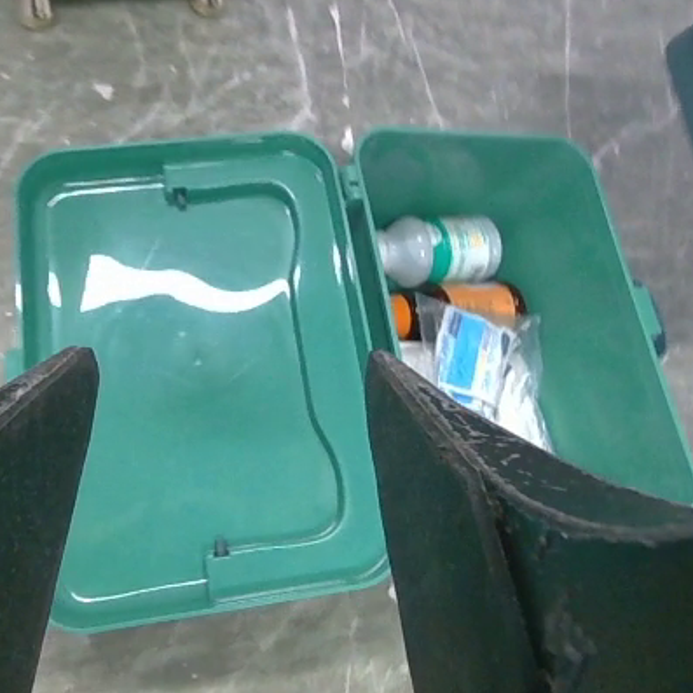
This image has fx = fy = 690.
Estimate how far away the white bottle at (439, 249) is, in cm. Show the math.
True size ≈ 4.2 cm
Opposite edges: (439, 219), (439, 283)
Size in the image = 283 - 219 = 64 px
Distance from the camera = focal length * true size / size in the image = 690 * 4.2 / 64 = 45.3 cm
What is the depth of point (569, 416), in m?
0.406
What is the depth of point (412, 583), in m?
0.105
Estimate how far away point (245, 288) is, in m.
0.339
